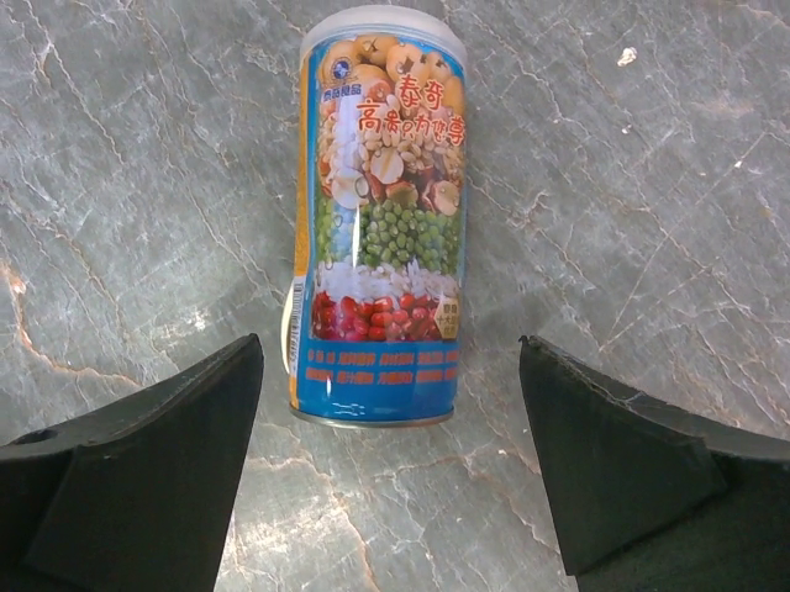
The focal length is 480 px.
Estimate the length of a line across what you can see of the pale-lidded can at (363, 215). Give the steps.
True size ≈ 6.3 cm
Edge pixels: (297, 212), (465, 221)
Size in the image = √((465 − 297)² + (221 − 212)²) = 168 px
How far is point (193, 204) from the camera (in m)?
0.230
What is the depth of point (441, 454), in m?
0.222
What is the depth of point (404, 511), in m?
0.223
